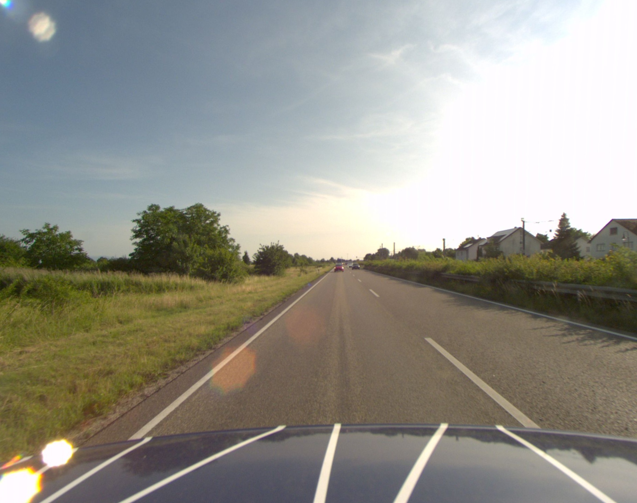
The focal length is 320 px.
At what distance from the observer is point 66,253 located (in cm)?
3944

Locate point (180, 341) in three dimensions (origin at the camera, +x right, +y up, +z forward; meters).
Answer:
(-3.07, -2.04, 7.21)

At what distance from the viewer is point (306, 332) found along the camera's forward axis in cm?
767

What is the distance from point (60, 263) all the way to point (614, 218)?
84985 mm

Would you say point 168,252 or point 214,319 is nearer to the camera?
point 214,319

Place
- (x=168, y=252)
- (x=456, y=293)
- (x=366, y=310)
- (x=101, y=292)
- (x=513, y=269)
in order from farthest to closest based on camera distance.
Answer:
1. (x=168, y=252)
2. (x=101, y=292)
3. (x=456, y=293)
4. (x=513, y=269)
5. (x=366, y=310)

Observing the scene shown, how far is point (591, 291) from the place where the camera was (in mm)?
7519

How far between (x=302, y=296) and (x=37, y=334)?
33.0ft

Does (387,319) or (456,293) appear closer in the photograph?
(387,319)

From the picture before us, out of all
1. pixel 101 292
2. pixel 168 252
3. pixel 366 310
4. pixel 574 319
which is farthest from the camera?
pixel 168 252

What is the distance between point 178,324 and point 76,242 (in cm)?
4081

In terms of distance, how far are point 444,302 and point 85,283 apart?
2050cm

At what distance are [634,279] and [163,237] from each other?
39.2m

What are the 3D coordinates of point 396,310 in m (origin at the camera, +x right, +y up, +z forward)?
(2.71, -2.01, 10.56)

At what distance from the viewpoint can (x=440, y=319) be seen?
8.53m

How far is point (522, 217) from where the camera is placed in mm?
39178

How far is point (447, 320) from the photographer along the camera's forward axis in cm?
838

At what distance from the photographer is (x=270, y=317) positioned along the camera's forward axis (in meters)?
10.1

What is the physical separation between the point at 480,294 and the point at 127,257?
39403mm

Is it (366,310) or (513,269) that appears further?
(513,269)

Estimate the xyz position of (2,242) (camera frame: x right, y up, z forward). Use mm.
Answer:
(-47448, 1256, 50943)

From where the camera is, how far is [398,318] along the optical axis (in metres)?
8.90

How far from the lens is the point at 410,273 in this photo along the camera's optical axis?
27611 millimetres
